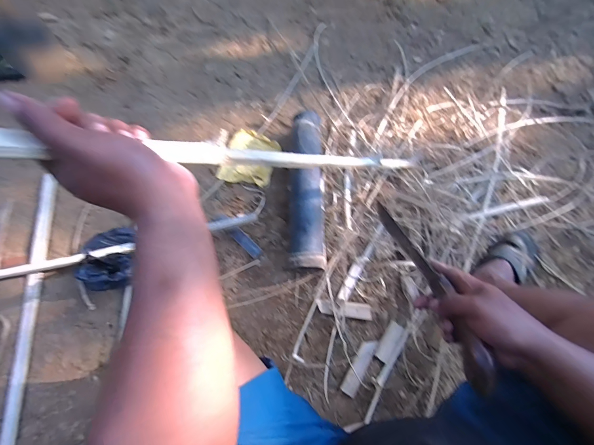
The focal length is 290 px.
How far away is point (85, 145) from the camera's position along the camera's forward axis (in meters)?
0.195

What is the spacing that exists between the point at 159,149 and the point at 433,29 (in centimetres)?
136.8

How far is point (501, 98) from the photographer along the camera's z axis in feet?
3.460

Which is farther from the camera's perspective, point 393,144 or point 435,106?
point 435,106

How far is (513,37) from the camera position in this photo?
1261mm

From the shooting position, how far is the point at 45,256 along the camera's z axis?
776 millimetres

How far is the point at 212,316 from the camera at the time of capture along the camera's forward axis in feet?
0.766

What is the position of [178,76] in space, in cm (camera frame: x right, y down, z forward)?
(-43.3, -53.1, 104.9)

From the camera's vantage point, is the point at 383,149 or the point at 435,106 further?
the point at 435,106

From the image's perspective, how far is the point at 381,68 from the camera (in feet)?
3.595

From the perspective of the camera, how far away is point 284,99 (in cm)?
99.7

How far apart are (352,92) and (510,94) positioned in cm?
62.3

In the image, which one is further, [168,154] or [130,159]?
[168,154]

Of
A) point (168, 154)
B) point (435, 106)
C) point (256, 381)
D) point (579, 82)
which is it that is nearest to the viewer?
point (168, 154)

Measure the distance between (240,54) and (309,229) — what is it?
2.588 ft

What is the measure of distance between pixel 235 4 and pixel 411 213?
1.145 metres

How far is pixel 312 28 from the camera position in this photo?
116.2 centimetres

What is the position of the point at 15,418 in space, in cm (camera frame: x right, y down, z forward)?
(-63.4, 44.2, 65.0)

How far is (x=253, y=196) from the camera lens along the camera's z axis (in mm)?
863

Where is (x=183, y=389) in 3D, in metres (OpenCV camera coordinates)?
(-0.080, 0.118, 0.203)

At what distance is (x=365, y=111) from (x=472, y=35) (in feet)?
2.193

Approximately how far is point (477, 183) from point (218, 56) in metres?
1.000

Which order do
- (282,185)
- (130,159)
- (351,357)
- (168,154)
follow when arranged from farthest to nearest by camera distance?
(282,185)
(351,357)
(168,154)
(130,159)
